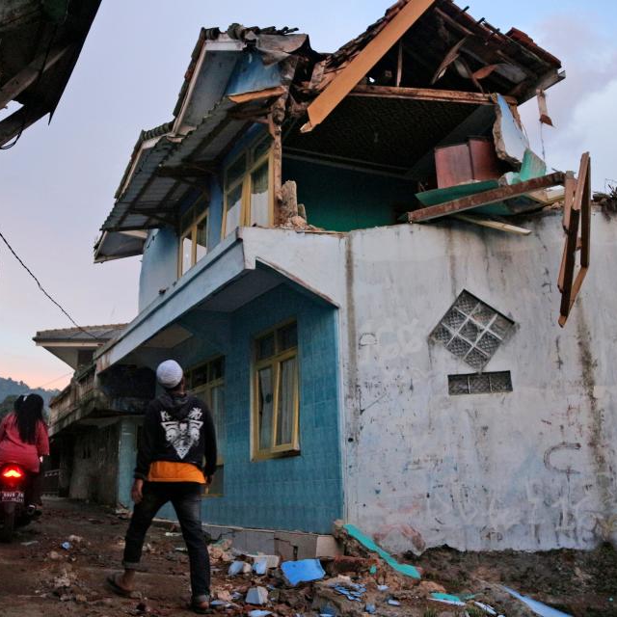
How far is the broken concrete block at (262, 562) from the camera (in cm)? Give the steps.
Edge pixels: (250, 565), (280, 561)
True size ≈ 30.9 cm
Apparent size = sqrt((280 - 250)^2 + (565 - 561)^2) = 30 px
Focal length ≈ 700 px
Depth = focal length * true size / apparent size = 700 * 30.9 / 30 = 721.0 cm
